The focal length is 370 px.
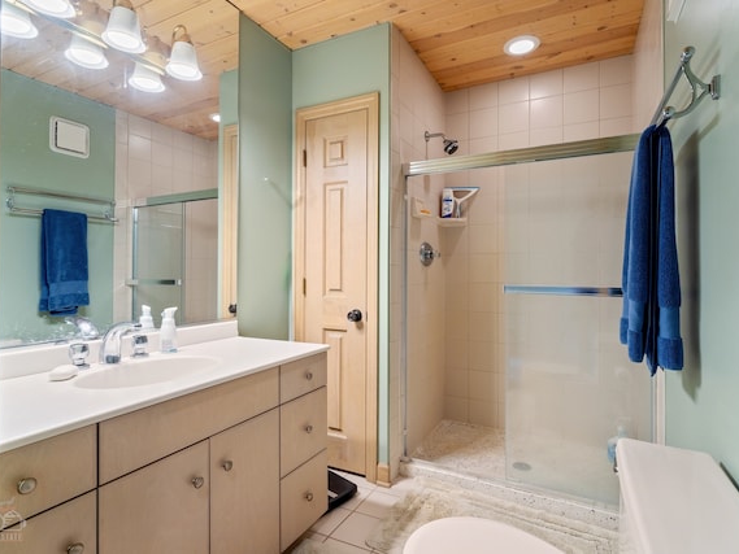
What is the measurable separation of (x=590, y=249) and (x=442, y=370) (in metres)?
1.41

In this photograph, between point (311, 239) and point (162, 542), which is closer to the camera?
point (162, 542)

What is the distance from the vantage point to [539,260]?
1926 mm

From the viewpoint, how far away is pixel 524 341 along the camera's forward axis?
1.98 meters

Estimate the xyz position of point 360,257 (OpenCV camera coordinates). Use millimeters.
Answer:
(-47, -109, 2094)

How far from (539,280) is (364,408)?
1.17 m

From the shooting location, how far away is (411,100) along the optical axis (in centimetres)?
225

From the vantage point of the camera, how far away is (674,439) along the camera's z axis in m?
1.25

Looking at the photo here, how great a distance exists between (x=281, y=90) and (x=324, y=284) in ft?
3.85

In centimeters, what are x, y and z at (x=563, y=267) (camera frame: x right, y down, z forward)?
(99, -5, 187)

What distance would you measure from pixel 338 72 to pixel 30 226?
5.38ft

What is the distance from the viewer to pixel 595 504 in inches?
68.7

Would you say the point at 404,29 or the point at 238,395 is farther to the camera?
the point at 404,29

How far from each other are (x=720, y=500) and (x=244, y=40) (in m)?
2.48

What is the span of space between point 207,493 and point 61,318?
79cm

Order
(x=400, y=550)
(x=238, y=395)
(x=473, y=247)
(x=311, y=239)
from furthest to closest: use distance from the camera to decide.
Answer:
(x=473, y=247)
(x=311, y=239)
(x=400, y=550)
(x=238, y=395)

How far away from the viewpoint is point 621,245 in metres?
1.74

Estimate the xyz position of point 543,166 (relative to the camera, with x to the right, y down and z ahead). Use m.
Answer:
(0.90, -0.57, 1.91)

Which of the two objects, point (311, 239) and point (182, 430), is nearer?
point (182, 430)

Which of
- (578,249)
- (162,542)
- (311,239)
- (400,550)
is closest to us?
(162,542)

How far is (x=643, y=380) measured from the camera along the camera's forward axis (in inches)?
67.5

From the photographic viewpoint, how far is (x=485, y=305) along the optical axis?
272cm

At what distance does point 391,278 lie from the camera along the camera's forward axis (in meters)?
2.04
